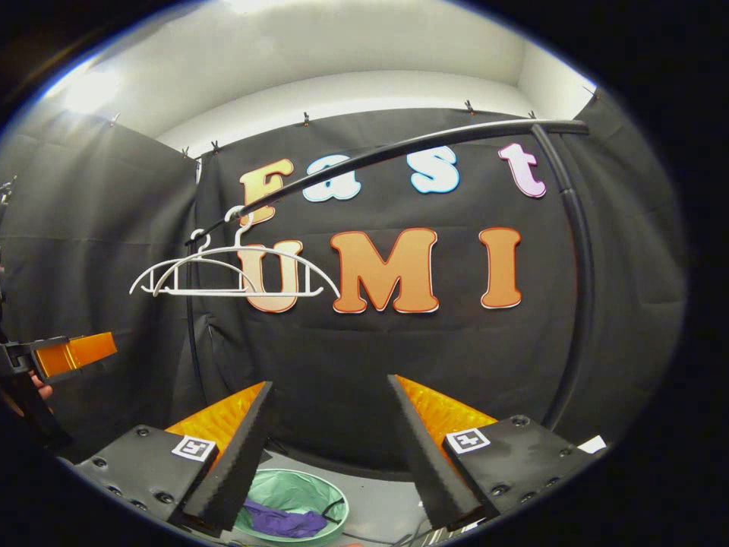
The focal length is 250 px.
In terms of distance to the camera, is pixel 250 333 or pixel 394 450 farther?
pixel 250 333

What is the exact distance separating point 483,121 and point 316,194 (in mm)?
842

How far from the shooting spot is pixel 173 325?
37.08 inches

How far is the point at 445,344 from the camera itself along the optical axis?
79.3 centimetres

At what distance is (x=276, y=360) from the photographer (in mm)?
973

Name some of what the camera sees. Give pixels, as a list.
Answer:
- green hamper (321,497)

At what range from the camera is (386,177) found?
0.854 metres

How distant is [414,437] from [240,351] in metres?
1.192

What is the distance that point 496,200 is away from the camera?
776 millimetres

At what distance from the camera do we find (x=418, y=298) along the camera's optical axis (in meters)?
0.819

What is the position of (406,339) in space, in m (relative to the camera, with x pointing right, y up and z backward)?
(0.154, -0.261, -0.823)

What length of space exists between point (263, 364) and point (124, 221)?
1.030 metres

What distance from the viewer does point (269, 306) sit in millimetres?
969

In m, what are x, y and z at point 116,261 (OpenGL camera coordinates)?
(-1.070, 0.072, -0.655)

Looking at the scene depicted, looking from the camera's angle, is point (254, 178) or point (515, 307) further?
point (254, 178)

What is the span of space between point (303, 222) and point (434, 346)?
71.0 centimetres

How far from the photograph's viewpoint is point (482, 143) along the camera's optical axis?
78.6cm
